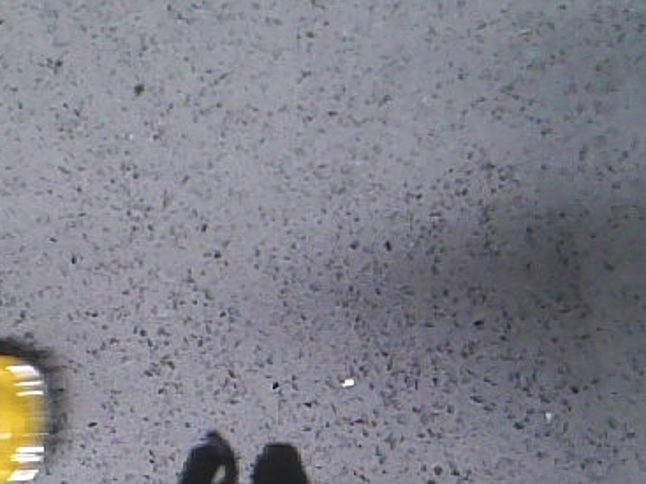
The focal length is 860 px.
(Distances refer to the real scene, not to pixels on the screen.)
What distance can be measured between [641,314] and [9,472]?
8.36 inches

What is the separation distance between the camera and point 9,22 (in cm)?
31.8

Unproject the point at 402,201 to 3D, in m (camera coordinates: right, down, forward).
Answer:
(0.027, -0.014, 0.303)

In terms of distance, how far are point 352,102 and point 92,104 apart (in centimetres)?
9.5

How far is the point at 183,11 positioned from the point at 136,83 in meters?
0.032

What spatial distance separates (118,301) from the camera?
29.9 cm

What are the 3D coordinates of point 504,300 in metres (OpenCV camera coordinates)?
(0.060, 0.020, 0.296)

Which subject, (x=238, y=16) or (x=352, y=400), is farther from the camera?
(x=238, y=16)

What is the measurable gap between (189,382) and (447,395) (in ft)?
0.287

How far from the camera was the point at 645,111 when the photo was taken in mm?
306

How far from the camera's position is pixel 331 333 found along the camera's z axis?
296mm

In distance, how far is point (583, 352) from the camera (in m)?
0.293

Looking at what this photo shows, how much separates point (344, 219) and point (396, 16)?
0.075m

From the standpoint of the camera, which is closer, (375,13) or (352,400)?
(352,400)

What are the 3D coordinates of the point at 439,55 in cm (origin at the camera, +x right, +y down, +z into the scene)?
(4.0, -6.5, 31.2)

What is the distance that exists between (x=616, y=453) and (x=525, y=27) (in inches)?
5.77

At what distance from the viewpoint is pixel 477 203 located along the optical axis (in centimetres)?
30.2

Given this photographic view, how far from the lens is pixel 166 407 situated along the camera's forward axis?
29.2 centimetres

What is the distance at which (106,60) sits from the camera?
314 mm

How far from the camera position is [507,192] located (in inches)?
11.91
